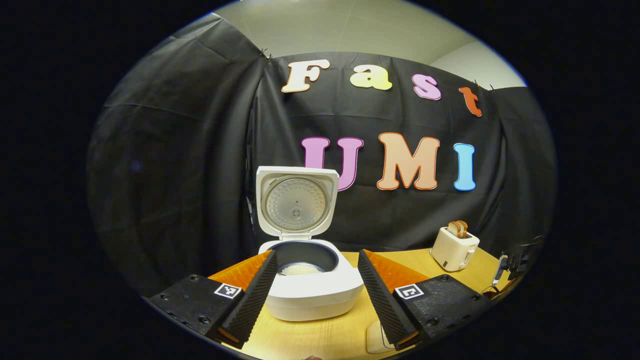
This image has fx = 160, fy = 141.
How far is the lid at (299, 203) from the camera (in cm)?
46.8
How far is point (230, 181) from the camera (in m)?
0.66
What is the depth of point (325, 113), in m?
0.75
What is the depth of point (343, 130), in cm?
74.1
